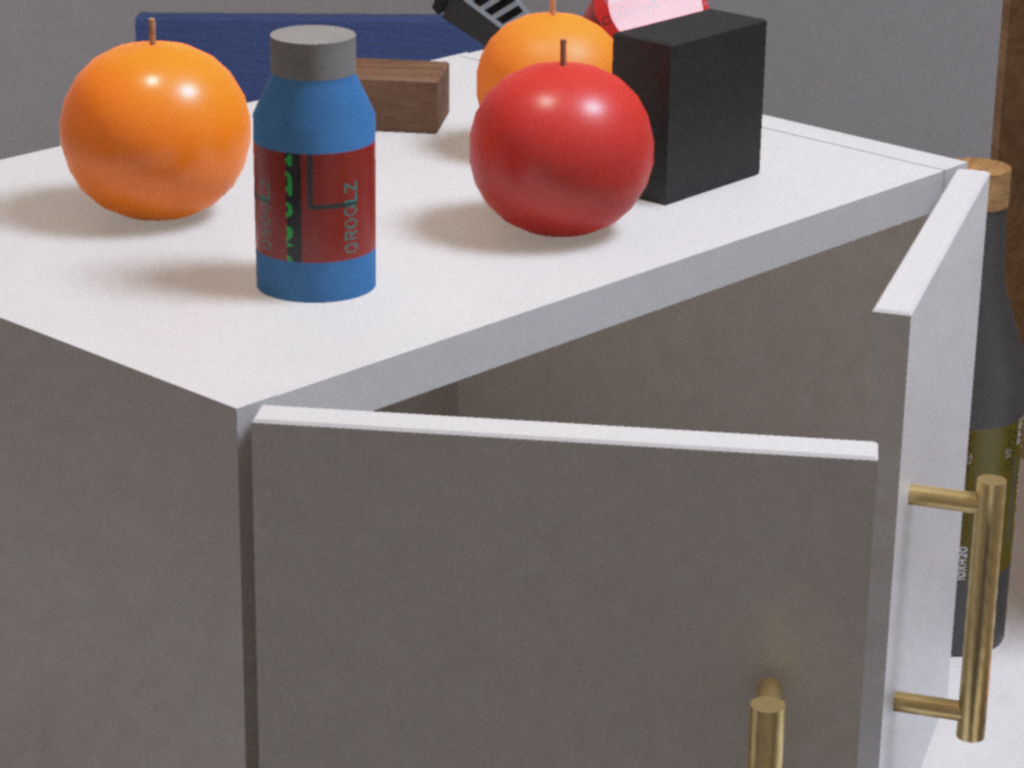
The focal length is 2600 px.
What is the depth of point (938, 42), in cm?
490.4
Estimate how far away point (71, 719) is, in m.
0.936
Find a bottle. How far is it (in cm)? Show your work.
Location: (314, 170)
Opposite edges: (314, 25), (314, 302)
Size in the image = 302 - 25 = 277 px
Real size ~ 9.8 cm
Distance from the camera = focal length * real size / size in the image = 2600 * 9.8 / 277 = 92.0 cm
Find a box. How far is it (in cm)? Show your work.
Location: (697, 98)
Opposite edges: (683, 16), (718, 187)
Size in the image = sqrt((718 - 683)**2 + (187 - 16)**2) = 175 px
Real size ~ 7.1 cm
Distance from the camera = focal length * real size / size in the image = 2600 * 7.1 / 175 = 105.5 cm
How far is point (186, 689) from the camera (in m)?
0.882
